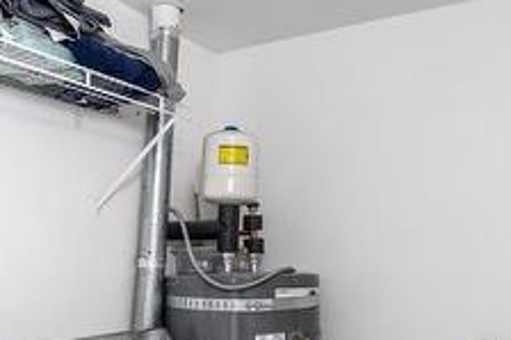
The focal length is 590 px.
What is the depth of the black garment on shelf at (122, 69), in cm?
180.3
